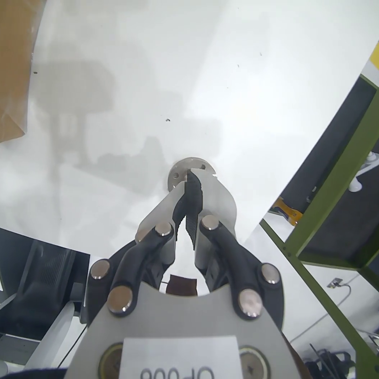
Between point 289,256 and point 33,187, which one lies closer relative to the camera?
point 33,187

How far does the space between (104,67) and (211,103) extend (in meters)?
0.101

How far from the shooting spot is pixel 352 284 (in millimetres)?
1561

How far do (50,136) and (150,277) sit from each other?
17.7cm

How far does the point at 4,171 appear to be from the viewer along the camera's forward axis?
0.570 feet

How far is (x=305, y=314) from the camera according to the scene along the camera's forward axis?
5.295 feet

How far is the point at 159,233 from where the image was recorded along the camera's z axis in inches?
3.34

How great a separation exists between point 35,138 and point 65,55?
86 mm

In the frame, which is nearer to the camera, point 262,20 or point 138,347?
point 138,347

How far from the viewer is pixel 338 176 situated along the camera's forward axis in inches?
17.22

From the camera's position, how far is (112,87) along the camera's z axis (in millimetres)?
152

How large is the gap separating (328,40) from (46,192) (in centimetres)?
34.0

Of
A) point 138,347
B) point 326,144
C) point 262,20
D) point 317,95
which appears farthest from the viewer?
point 326,144

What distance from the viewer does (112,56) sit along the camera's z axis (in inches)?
5.55

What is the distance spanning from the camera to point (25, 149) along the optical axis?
167mm

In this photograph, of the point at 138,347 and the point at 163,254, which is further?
the point at 163,254

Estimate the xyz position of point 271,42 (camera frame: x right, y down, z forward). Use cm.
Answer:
(7.5, -13.6, 14.7)

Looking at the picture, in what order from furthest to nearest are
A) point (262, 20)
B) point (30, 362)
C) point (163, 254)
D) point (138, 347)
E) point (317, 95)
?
point (30, 362)
point (317, 95)
point (262, 20)
point (163, 254)
point (138, 347)

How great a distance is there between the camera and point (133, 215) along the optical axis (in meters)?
0.214

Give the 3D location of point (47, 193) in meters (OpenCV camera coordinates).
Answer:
(-0.164, 0.005, 0.190)

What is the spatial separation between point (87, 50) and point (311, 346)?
3.095m

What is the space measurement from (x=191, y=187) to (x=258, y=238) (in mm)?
1152

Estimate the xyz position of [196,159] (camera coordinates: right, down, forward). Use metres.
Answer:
(0.005, -0.032, 0.187)
